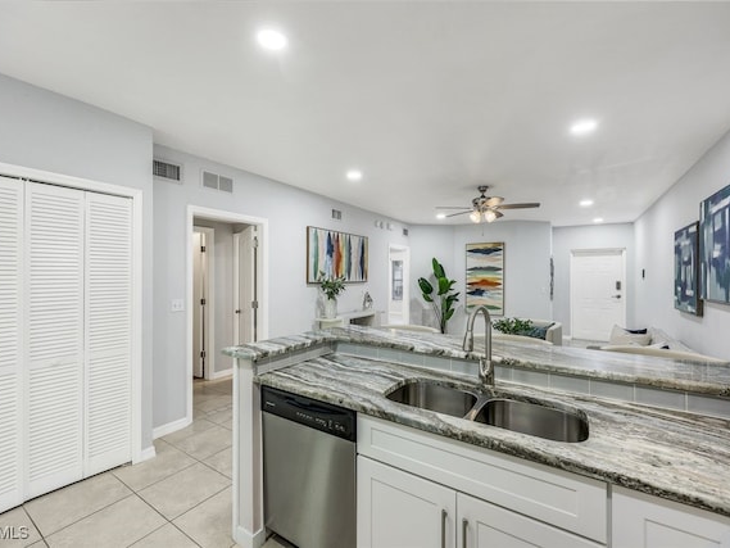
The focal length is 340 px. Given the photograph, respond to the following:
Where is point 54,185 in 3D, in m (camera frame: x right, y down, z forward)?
(-2.02, -0.58, 2.15)

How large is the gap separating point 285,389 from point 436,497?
798 millimetres

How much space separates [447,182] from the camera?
4363mm

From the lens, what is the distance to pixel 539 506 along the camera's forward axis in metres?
1.11

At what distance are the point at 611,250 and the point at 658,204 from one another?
2.83 m

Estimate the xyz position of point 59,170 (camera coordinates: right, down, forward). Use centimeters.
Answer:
(-199, -68, 215)

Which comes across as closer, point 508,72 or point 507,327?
point 508,72

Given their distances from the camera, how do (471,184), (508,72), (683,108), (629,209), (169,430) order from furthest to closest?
(629,209), (471,184), (169,430), (683,108), (508,72)

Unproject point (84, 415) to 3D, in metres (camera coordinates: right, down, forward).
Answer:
(-1.93, 0.96, 2.27)

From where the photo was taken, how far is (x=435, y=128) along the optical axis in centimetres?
277

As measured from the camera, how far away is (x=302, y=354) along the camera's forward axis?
205 cm

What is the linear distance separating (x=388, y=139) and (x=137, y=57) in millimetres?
1838

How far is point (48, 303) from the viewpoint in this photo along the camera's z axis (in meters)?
2.11

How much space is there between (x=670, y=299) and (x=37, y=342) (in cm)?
624

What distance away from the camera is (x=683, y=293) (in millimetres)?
3727

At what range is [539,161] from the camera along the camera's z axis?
3.49 m

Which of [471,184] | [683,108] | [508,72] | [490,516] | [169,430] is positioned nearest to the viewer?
[490,516]

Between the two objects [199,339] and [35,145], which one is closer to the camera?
[35,145]

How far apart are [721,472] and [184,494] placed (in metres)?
2.62

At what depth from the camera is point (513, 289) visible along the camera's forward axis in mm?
7440

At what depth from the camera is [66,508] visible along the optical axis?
2003 millimetres

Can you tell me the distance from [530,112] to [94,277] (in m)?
3.26

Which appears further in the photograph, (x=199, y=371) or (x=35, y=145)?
(x=199, y=371)
